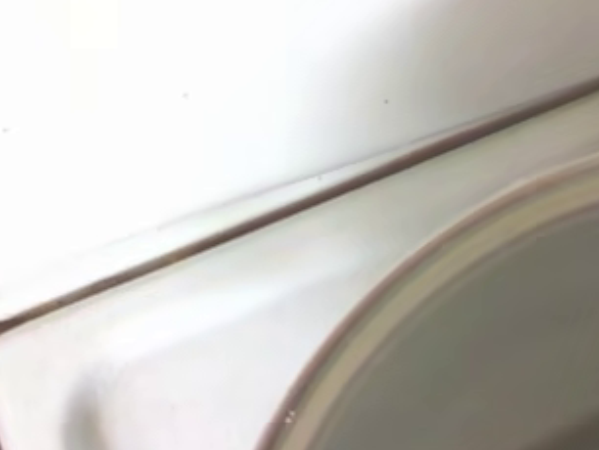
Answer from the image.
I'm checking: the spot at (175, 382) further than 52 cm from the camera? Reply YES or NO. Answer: NO.
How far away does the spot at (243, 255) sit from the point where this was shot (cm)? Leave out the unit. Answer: 29.7
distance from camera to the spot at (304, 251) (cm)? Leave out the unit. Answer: 29.6
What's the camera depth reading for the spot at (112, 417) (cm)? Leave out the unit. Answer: 29.2
